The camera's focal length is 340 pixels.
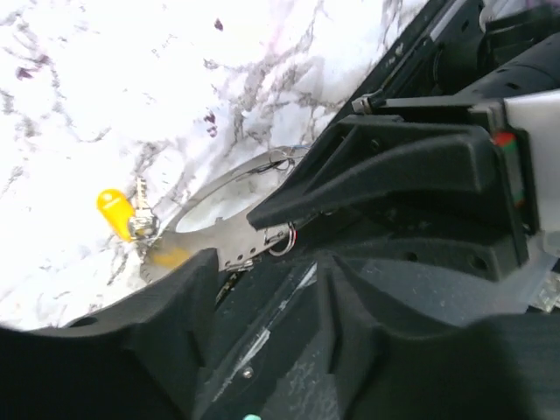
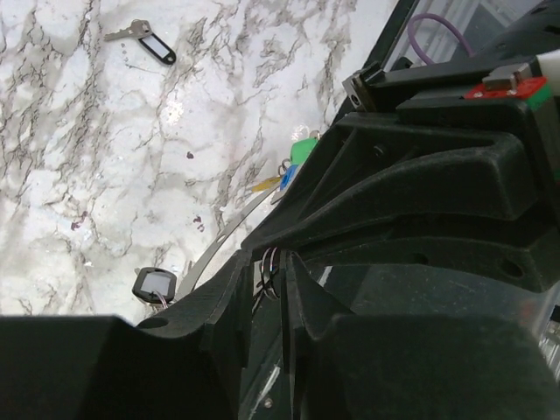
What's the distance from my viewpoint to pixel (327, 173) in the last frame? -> 15.2 centimetres
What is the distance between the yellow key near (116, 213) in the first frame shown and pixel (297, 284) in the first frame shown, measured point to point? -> 19.9 centimetres
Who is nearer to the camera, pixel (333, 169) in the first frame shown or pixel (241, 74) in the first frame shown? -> Pixel (333, 169) in the first frame shown
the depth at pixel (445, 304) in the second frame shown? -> 54.5 centimetres
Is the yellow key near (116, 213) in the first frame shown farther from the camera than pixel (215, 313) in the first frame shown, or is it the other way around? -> Pixel (215, 313) in the first frame shown
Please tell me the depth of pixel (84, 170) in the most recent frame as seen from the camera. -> 38.6 centimetres
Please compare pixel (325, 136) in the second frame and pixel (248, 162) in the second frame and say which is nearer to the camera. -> Pixel (325, 136) in the second frame
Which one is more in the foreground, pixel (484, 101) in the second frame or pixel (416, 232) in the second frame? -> Pixel (484, 101) in the second frame
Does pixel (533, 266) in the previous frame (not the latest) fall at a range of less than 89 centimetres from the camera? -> Yes
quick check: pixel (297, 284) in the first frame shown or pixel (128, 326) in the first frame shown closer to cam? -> Pixel (128, 326) in the first frame shown
